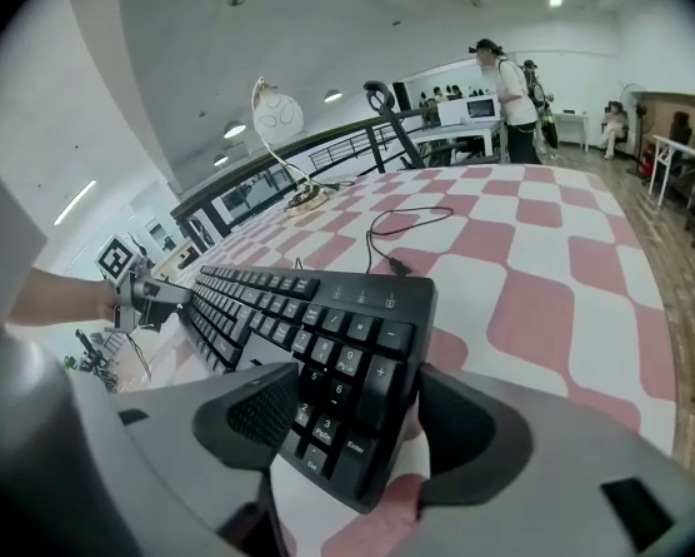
Which object lies further away from the lens, pixel 508,194 or pixel 483,287?
Answer:
pixel 508,194
Looking at this photo, what's the depth of pixel 254,145? I need it in mm. Roughly is fine.
Answer:
6300
is pixel 329,258 closer than 200 millimeters to the camera
Yes or no?
Answer:
No.
Is pixel 445,129 nearer to the camera than pixel 390,209, or the other way round?
Answer:
pixel 390,209
How far away from the viewer does pixel 379,197 sit? I need it in mm. Roughly is fine.
Answer:
425
How far do you reckon pixel 508,194 is from pixel 483,287? I need it in mm. Roughly is fine.
Answer:
229
